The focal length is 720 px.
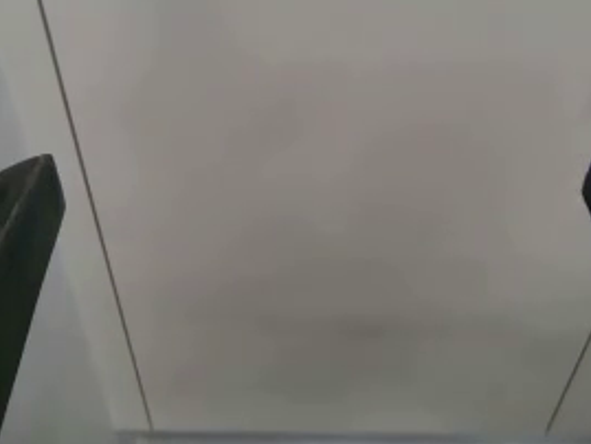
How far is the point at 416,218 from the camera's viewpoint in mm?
481

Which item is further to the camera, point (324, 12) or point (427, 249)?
point (427, 249)

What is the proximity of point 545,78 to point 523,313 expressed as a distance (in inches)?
8.74

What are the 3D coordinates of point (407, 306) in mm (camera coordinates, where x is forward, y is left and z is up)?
(552, -85, -65)

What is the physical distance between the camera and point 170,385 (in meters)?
0.621

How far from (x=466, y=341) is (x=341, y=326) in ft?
0.348

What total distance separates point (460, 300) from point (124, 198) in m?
0.262

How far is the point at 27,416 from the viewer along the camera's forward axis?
0.464 meters

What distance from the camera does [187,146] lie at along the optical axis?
432mm

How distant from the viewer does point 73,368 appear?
545mm

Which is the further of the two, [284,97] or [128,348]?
[128,348]

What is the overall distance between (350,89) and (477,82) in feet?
0.236

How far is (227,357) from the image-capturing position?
594mm

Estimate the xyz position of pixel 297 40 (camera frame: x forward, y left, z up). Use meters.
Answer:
(0.382, -0.001, 0.097)

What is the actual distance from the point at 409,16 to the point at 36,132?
0.230 metres

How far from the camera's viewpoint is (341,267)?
1.690ft

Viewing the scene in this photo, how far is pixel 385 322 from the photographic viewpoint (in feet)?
1.854

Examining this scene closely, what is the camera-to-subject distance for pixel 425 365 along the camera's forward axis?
24.16 inches

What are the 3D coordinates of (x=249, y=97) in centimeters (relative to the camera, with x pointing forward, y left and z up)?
(40.8, 2.7, 7.1)

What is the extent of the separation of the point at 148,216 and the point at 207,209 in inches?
1.60
